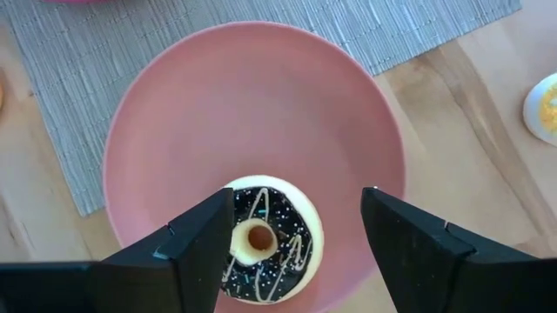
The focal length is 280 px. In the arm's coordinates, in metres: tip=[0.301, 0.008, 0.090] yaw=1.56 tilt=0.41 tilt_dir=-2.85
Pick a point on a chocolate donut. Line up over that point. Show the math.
Chocolate donut: at (263, 236)
Going straight down, the gripper lands at: (309, 186)
Offset right in the picture ≈ -0.030 m
Offset up in the picture ≈ -0.031 m
Picture right, in the arm's axes = (cos(yaw), sin(yaw)) = (cos(1.56), sin(1.56)) = (0.011, 1.000)
Picture up, in the arm's axes = (-sin(yaw), cos(yaw)) = (-1.000, 0.011)
Move = offset right × picture right + offset up × picture up = -0.030 × (0.011, 1.000) + (-0.031) × (-1.000, 0.011) = (0.031, -0.030) m
Goal = tip + move = (0.301, 0.008) + (0.031, -0.030) = (0.332, -0.022) m
Distance to move = √(0.031² + (-0.030)²) = 0.043 m
Already lined up (within 0.02 m)? 0.043 ≥ 0.02, so no
